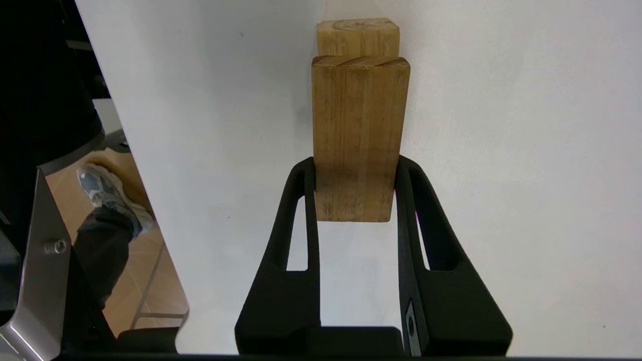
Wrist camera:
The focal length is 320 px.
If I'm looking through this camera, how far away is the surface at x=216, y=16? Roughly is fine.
It's 151 mm away.

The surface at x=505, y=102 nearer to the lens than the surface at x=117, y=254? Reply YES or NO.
YES

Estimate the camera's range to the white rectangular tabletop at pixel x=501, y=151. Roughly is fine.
Approximately 207 mm.

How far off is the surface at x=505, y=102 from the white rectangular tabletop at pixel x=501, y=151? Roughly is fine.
Just about 34 mm.

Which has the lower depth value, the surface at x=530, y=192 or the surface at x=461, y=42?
The closer one is the surface at x=461, y=42.

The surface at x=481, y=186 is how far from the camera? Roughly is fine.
The surface at x=481, y=186 sits about 221 mm away.

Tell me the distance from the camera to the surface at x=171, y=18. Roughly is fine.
151 mm from the camera.

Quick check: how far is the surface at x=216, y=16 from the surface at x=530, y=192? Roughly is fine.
Roughly 226 mm.

